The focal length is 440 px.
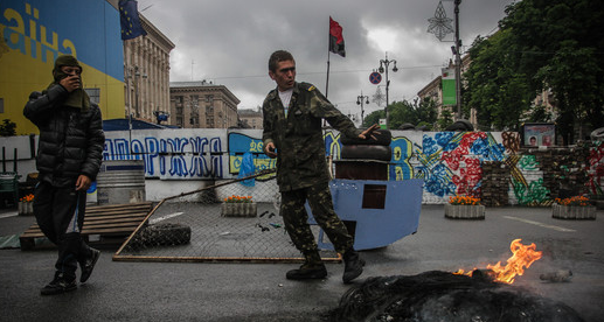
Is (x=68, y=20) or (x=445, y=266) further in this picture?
(x=68, y=20)

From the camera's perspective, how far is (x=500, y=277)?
3.51 m

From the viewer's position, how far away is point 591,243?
696cm

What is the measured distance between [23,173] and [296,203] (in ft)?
52.3

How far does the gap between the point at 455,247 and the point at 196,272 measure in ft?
12.6

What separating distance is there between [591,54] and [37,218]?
31676 millimetres

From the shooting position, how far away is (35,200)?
3.88 metres

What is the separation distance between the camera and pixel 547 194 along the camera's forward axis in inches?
606

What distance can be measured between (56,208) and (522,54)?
32.6 meters

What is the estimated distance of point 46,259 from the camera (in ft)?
17.8

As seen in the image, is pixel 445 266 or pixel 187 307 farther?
pixel 445 266

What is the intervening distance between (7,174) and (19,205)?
3486mm

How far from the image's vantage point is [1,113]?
2394 cm

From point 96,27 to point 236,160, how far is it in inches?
966

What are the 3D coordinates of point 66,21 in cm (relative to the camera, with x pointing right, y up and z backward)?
(-1575, 931, -2907)

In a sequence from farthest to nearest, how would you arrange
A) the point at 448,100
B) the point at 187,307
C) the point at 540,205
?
1. the point at 448,100
2. the point at 540,205
3. the point at 187,307

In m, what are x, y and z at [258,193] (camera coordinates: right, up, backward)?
(-1.53, -1.13, -15.47)

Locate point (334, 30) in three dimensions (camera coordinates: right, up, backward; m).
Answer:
(0.98, 3.90, -13.15)

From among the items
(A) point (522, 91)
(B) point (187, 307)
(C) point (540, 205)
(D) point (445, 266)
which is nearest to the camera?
(B) point (187, 307)

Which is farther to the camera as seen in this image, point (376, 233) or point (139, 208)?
point (139, 208)

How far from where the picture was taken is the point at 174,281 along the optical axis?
422 centimetres

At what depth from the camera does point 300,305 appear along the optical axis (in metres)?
3.38

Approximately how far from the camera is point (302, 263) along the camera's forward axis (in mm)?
5053
